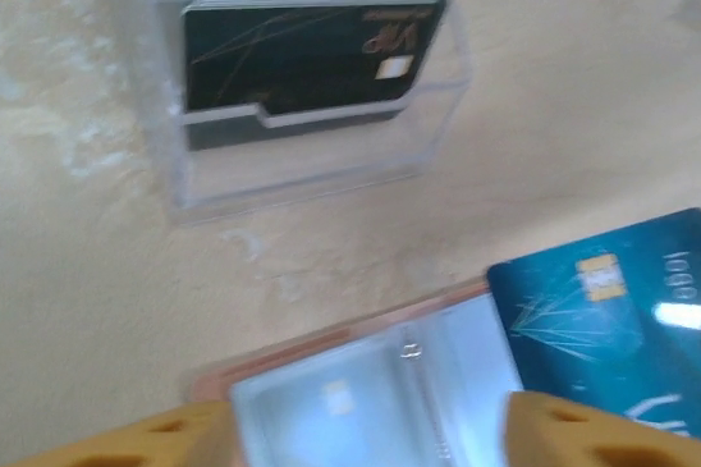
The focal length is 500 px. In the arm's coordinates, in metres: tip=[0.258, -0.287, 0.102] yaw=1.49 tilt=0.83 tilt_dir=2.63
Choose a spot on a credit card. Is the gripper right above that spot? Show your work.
Credit card: at (614, 316)
Going straight down, the gripper lands at: (263, 401)
Error right in the image ≈ 0.066 m
Error up in the image ≈ 0.022 m
Image right, in the arm's axes = (cos(yaw), sin(yaw)) = (cos(1.49), sin(1.49)) = (0.081, 0.997)
Image up, in the arm's axes = (-sin(yaw), cos(yaw)) = (-0.997, 0.081)
Move = error right × image right + error up × image up = 0.066 × (0.081, 0.997) + 0.022 × (-0.997, 0.081) = (-0.017, 0.068) m
Target = tip + move = (0.258, -0.287) + (-0.017, 0.068) = (0.241, -0.219) m
Length of the move = √((-0.017)² + 0.068²) = 0.070 m
Lined up (within 0.02 m)? 0.070 ≥ 0.02, so no
